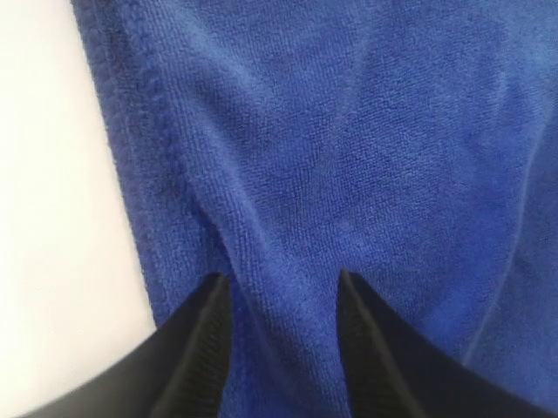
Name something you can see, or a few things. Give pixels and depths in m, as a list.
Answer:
- blue towel (349, 131): 0.147 m

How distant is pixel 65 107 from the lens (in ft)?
0.401

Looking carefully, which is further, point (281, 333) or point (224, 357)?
point (281, 333)

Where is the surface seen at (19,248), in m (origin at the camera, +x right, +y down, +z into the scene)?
(-0.073, 0.017, 0.123)

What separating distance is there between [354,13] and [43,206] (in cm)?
11.3

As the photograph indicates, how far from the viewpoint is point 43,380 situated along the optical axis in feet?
0.425

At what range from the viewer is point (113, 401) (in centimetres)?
6.3

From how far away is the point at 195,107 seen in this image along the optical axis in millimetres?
125

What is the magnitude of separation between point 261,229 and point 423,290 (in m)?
0.071

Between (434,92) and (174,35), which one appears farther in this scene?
(434,92)

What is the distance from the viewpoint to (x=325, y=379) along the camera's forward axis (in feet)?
0.480

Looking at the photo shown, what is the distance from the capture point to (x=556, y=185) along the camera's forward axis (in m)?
0.188

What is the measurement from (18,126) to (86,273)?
47 mm

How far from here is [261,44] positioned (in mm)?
132

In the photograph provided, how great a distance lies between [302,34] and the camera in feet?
0.447

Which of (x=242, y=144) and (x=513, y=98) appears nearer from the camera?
(x=242, y=144)

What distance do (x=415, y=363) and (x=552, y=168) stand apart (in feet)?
0.498

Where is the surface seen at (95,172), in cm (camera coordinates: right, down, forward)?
(-5.4, -0.5, 12.8)
